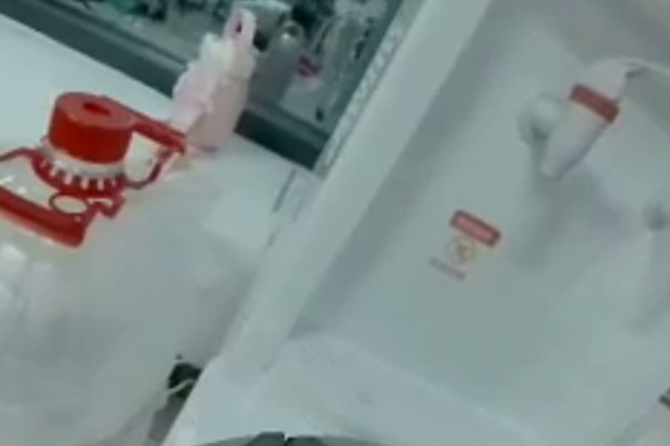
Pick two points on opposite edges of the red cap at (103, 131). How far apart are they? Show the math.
True size: about 5.6 cm
Endpoints: (53, 117), (131, 140)
Size in the image = sqrt((131 - 53)^2 + (140 - 117)^2) = 81 px
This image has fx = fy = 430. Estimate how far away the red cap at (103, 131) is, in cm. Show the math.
Depth = focal length * true size / size in the image = 430 * 5.6 / 81 = 29.7 cm
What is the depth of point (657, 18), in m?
0.174
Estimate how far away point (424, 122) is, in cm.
23.0
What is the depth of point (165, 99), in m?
0.791
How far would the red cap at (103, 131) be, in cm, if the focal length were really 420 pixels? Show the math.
Depth = focal length * true size / size in the image = 420 * 5.6 / 81 = 29.0 cm
